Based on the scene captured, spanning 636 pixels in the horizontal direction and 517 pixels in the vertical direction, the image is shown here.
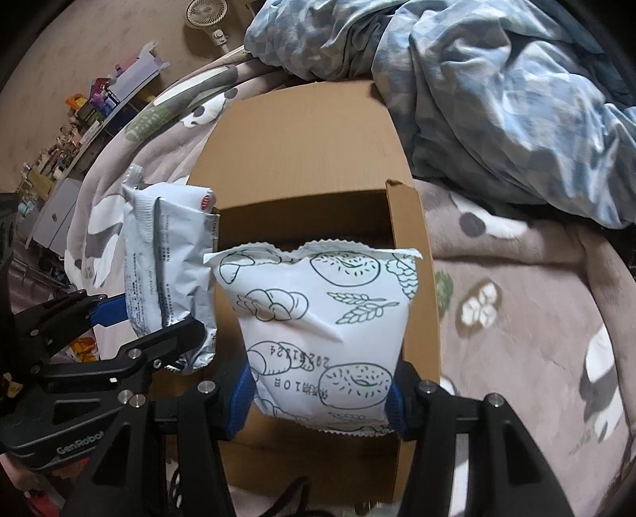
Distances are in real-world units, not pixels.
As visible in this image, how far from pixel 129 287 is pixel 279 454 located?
0.20m

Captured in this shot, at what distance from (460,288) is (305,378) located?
0.21 metres

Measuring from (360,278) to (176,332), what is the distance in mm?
94

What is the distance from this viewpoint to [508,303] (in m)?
0.20

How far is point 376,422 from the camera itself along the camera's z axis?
88 mm

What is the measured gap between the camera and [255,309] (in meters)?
0.09

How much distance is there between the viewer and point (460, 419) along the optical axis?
0.06 m

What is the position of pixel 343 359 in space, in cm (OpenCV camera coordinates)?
(0.9, 3.1, 8.0)

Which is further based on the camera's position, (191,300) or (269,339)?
(191,300)

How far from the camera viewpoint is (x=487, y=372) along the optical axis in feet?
0.61

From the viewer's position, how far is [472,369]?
7.67 inches

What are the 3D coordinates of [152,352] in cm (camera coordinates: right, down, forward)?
(-7.6, 3.8, 9.0)

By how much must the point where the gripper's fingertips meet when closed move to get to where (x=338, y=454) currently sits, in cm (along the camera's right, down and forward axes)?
(1.9, 13.2, 4.8)

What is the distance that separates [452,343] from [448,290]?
0.188ft

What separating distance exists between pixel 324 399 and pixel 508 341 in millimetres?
222

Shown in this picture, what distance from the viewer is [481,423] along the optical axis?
0.06m

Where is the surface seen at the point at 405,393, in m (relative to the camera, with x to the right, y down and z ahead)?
(0.031, 0.043, 0.074)

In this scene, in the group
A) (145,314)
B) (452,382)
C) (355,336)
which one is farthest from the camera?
(452,382)

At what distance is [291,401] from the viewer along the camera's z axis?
88 mm

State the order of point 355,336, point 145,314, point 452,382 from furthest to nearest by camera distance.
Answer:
point 452,382, point 145,314, point 355,336

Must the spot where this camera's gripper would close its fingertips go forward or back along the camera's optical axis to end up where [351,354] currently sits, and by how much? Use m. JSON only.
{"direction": "back", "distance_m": 0.050}

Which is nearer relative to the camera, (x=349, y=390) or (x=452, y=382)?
(x=349, y=390)

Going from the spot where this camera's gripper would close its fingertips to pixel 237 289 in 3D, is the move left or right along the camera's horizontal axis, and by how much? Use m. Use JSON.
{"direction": "left", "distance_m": 0.030}

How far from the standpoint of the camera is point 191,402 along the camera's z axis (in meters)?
0.07

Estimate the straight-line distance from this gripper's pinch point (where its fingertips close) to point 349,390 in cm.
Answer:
4.9

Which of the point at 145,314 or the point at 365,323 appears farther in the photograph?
the point at 145,314
